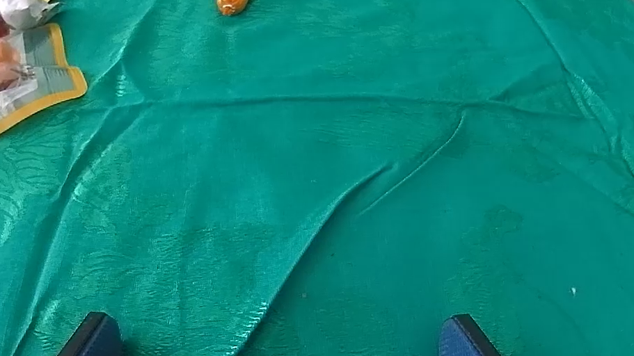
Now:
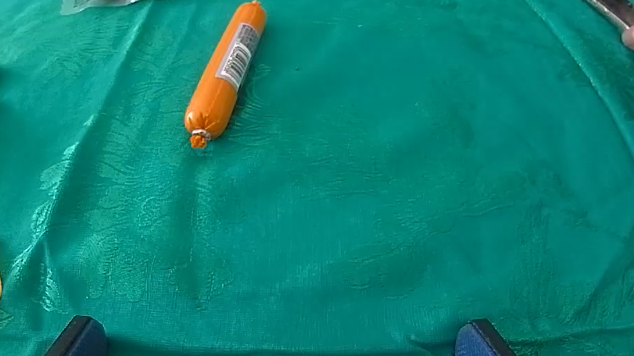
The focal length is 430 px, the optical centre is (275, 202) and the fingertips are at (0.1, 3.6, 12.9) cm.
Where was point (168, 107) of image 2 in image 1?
[203, 2]
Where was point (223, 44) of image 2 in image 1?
out of view
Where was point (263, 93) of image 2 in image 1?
out of view
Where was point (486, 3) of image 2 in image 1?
out of view
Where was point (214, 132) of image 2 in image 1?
[237, 7]
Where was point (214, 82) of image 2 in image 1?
out of view
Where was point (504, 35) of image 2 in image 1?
out of view
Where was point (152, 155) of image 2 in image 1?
[194, 24]
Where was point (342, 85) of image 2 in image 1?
out of view
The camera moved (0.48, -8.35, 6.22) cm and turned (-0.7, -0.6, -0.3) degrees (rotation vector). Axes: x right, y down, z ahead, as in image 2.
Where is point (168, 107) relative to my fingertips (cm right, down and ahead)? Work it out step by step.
Match in image 1: (203, 2)
Lens distortion: too large to triangulate
Estimated depth ≈ 17.0 cm
Right of the camera ≈ -4.4 cm
Down from the camera ≈ -3.9 cm
Offset = (right, down, depth) - fingertips = (-4.4, -3.9, 17.0) - (0.1, 3.6, 12.9) = (-4.5, -7.5, 4.1) cm
Between the fingers? no
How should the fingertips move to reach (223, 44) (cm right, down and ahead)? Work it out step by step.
Match in image 1: out of view, so can't triangulate
Estimated depth ≈ 17.4 cm
Right of the camera ≈ -2.2 cm
Down from the camera ≈ -6.8 cm
Offset = (right, down, depth) - fingertips = (-2.2, -6.8, 17.4) - (0.1, 3.6, 12.9) = (-2.3, -10.4, 4.5) cm
Between the fingers? no
